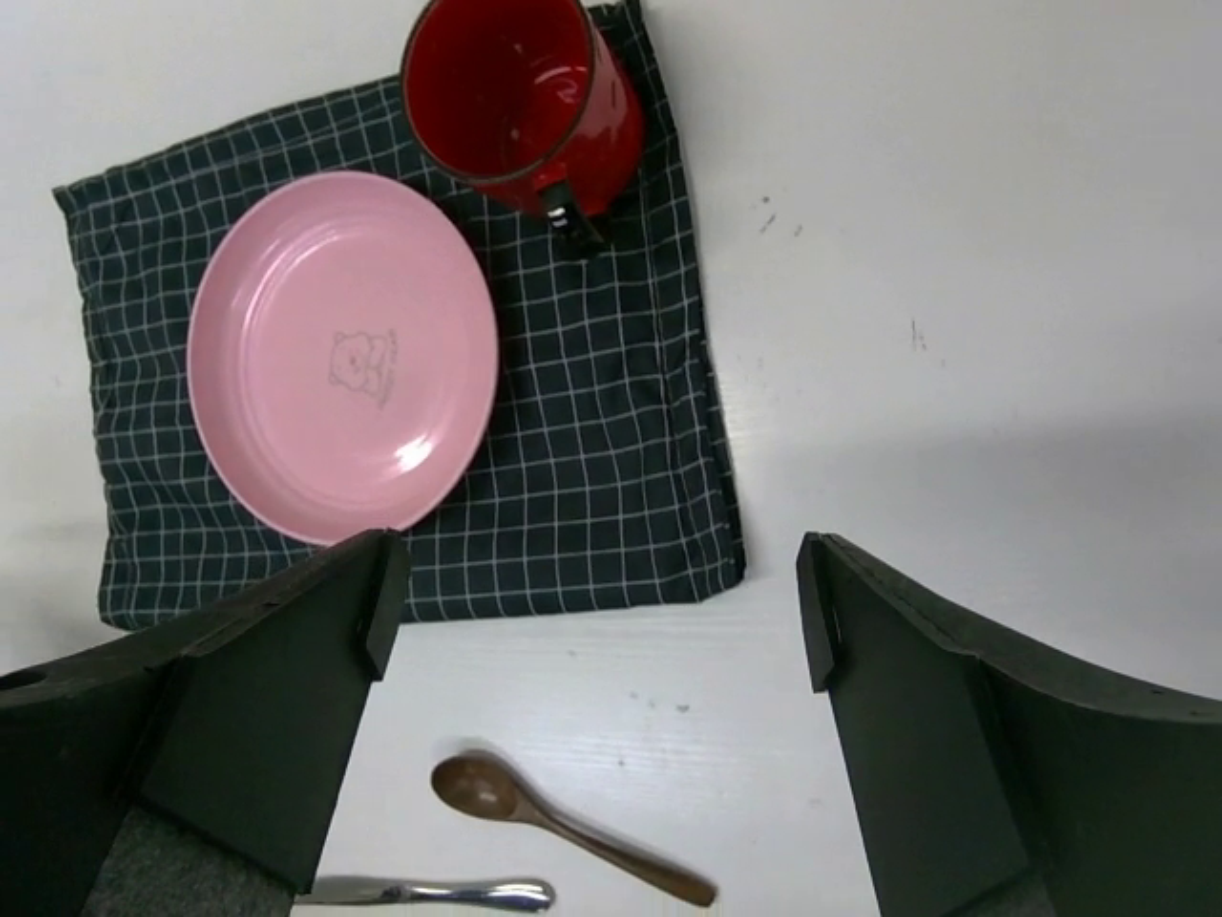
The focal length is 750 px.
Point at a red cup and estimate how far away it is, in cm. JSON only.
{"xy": [520, 100], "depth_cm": 37.4}
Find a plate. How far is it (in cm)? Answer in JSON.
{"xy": [340, 344], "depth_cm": 42.1}
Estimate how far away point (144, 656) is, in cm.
8.4
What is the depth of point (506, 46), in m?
0.343
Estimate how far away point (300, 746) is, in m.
0.109
